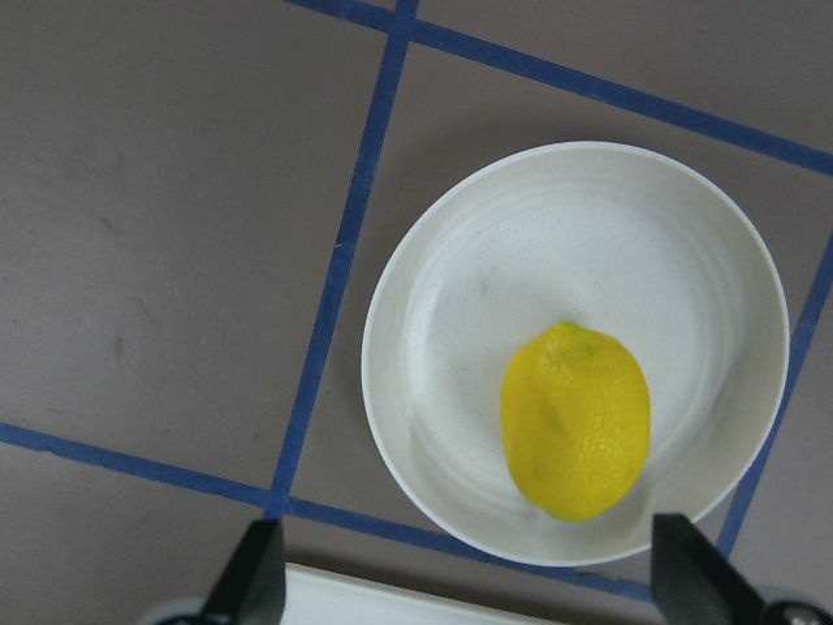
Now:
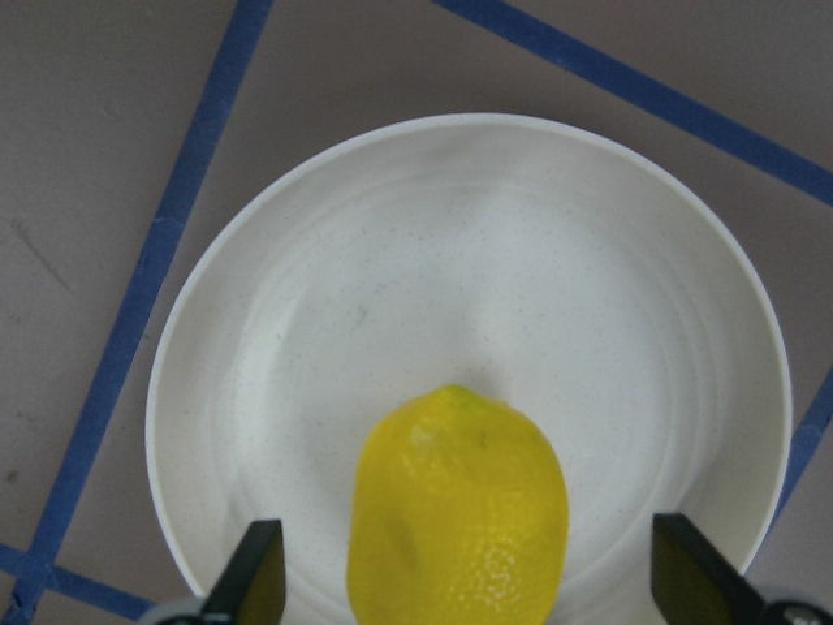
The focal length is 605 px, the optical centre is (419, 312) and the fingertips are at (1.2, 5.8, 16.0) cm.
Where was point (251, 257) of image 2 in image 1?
[411, 260]
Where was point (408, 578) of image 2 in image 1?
[557, 440]
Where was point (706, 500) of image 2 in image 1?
[738, 383]
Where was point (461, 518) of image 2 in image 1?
[586, 398]
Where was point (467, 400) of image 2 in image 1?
[574, 329]
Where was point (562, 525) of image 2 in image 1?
[646, 400]
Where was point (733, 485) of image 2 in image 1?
[755, 369]
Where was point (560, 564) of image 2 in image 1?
[648, 431]
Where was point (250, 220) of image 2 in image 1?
[414, 236]
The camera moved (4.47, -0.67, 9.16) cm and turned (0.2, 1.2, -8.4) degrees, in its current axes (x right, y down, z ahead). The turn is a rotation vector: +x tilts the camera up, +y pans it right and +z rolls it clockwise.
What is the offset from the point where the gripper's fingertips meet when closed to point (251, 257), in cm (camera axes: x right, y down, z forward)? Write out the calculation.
Match in image 1: (411, 260)
Lens distortion: small
Without the rotation = (411, 260) rotated by (-0.2, -1.2, 8.4) degrees = (406, 261)
Parallax in x = 406 − 251 = 155 px
Pixels from centre = 406 − 419 = -13 px
Depth = (focal length × move right − pixels from centre × move ahead) ÷ parallax = (605 × 4.47 − (-13) × 9.16) ÷ 155 = (2704.35 − (-119.08)) ÷ 155 = 2823.43 ÷ 155 = 18.2 cm
Right of the camera = (x − centre x) × depth ÷ focal length = (251 − 419) × 18.2 ÷ 605 = -5.1 cm
Down from the camera = (y − centre y) × depth ÷ focal length = (257 − 312) × 18.2 ÷ 605 = -1.7 cm
Offset = (right, down, depth) − fingertips = (-5.1, -1.7, 18.2) − (1.2, 5.8, 16.0) = (-6.3, -7.5, 2.2) cm
Between the fingers? no
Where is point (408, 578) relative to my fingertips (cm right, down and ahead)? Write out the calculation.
Match in image 1: (557, 440)
Lens distortion: small
Without the rotation = (557, 440) rotated by (-0.2, -1.2, 8.4) degrees = (524, 459)
Parallax in y = 459 − 578 = -119 px
Pixels from centre = 459 − 312 = 147 px
Depth = (focal length × move down − pixels from centre × move ahead) ÷ parallax = (605 × (-0.67) − 147 × 9.16) ÷ (-119) = (-405.35 − 1346.52) ÷ (-119) = -1751.87 ÷ (-119) = 14.7 cm
Right of the camera = (x − centre x) × depth ÷ focal length = (408 − 419) × 14.7 ÷ 605 = -0.3 cm
Down from the camera = (y − centre y) × depth ÷ focal length = (578 − 312) × 14.7 ÷ 605 = 6.5 cm
Offset = (right, down, depth) − fingertips = (-0.3, 6.5, 14.7) − (1.2, 5.8, 16.0) = (-1.5, 0.7, -1.3) cm
Between the fingers? yes
